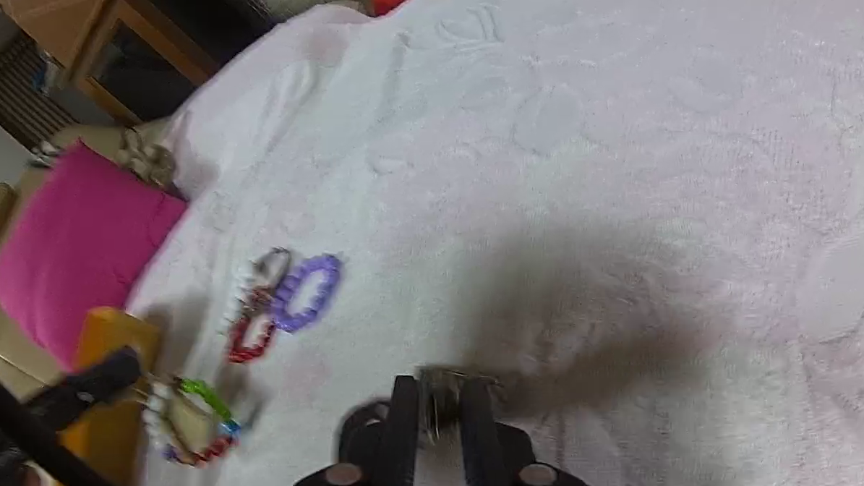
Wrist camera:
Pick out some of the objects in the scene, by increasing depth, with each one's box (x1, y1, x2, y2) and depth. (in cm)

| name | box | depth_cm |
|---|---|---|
| purple beaded bracelet | [271, 254, 341, 333] | 28.3 |
| red beaded bracelet | [228, 309, 276, 364] | 29.8 |

